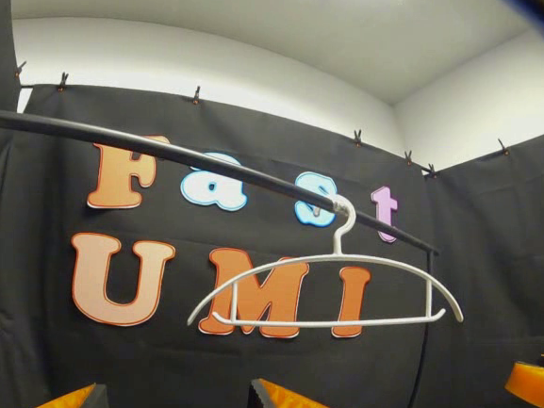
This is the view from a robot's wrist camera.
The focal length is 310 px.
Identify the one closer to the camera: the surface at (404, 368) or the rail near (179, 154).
The rail near (179, 154).
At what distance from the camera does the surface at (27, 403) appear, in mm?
470 mm.
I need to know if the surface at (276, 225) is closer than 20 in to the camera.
No.
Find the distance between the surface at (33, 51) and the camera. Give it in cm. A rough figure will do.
121 cm.
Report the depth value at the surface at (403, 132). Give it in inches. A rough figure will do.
105 in.
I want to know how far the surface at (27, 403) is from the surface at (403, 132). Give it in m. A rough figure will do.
3.30 m.
